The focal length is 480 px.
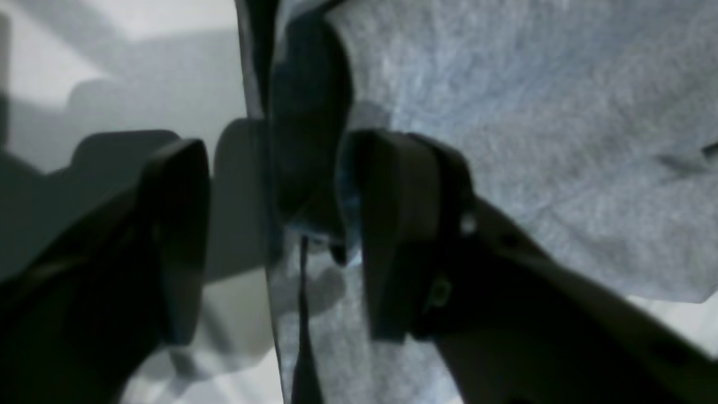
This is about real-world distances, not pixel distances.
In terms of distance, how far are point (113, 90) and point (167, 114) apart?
0.043 feet

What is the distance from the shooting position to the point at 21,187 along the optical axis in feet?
0.34

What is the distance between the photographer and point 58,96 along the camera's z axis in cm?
10.0

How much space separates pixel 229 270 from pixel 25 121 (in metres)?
0.07

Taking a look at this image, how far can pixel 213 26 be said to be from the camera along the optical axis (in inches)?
4.41

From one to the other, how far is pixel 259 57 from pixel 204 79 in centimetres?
1.4

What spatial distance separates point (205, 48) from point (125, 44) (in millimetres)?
18

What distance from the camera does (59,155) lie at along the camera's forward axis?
4.08 inches

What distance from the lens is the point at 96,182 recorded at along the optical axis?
109 millimetres

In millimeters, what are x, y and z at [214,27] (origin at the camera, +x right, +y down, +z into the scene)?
(-35, -42, 112)

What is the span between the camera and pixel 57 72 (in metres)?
0.10

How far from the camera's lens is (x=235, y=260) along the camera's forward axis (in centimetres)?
13.5

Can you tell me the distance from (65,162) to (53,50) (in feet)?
0.08

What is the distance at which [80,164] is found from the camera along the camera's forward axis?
0.11 m

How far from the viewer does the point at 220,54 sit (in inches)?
4.49

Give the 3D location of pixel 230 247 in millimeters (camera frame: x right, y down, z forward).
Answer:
(-37, 13, 133)

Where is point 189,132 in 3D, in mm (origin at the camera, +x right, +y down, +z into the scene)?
(-43, -18, 116)
